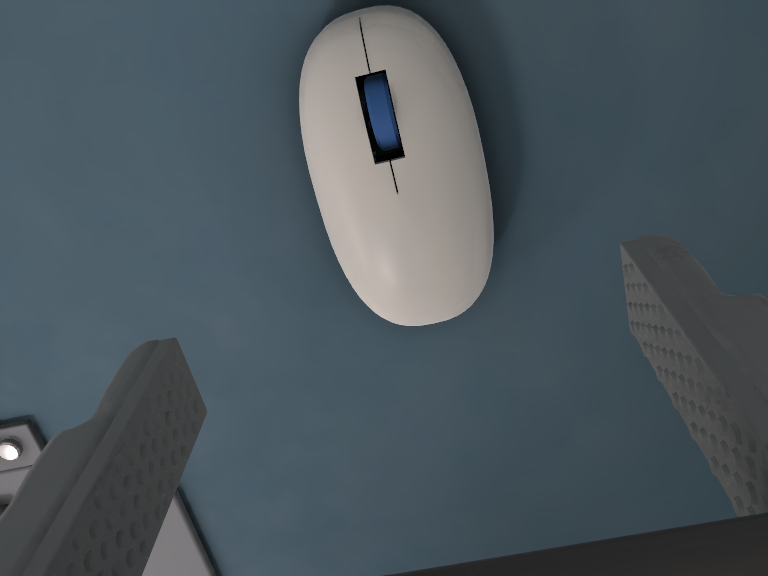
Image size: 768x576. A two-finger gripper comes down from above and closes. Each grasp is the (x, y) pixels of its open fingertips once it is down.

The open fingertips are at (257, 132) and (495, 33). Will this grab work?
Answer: Yes

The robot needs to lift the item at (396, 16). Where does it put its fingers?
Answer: [[289, 192], [513, 139]]

